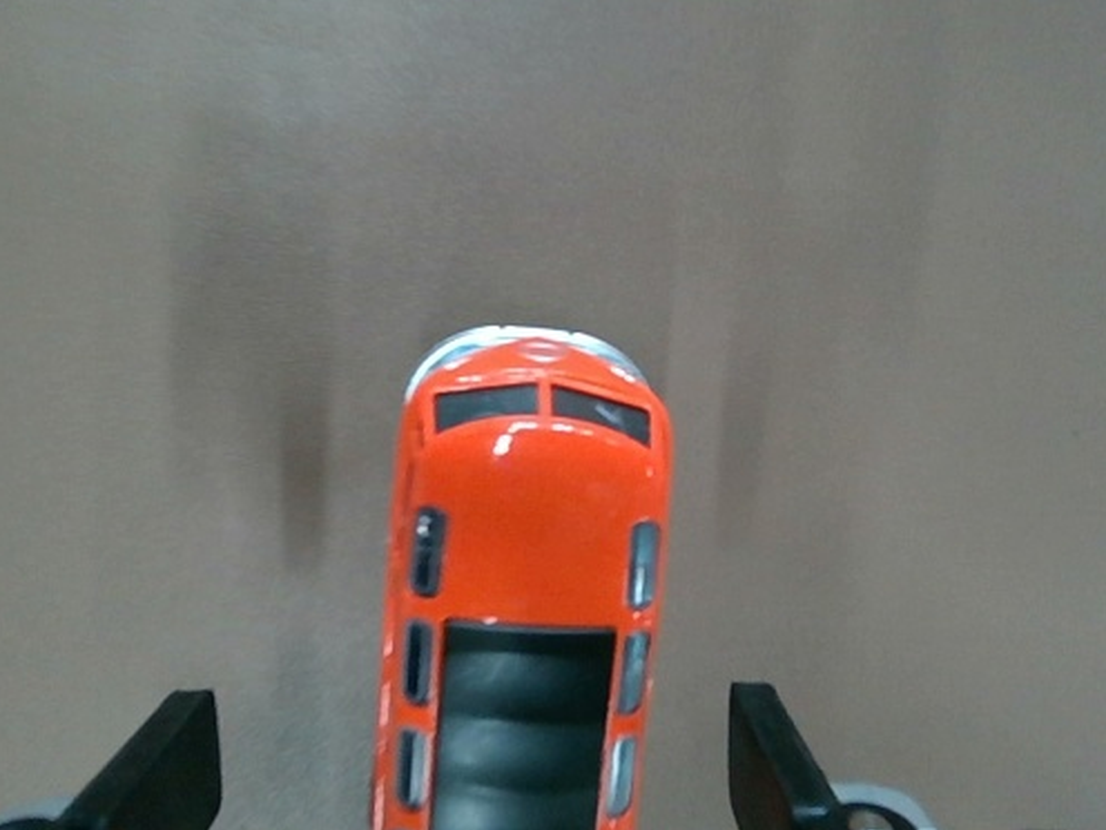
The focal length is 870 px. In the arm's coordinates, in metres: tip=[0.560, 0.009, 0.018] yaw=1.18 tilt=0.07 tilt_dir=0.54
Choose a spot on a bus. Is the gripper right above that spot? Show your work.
Bus: at (522, 619)
Going straight down, the gripper lands at: (478, 704)
Gap right in the image ≈ 0.008 m
Gap up in the image ≈ 0.026 m
Image right, in the arm's axes = (cos(yaw), sin(yaw)) = (cos(1.18), sin(1.18)) = (0.381, 0.925)
Image up, in the arm's axes = (-sin(yaw), cos(yaw)) = (-0.925, 0.381)
Move = gap right × image right + gap up × image up = 0.008 × (0.381, 0.925) + 0.026 × (-0.925, 0.381) = (-0.021, 0.017) m
Target = tip + move = (0.560, 0.009) + (-0.021, 0.017) = (0.539, 0.026) m
Distance to move = √((-0.021)² + 0.017²) = 0.027 m
Lined up (within 0.02 m)? 0.027 ≥ 0.02, so no
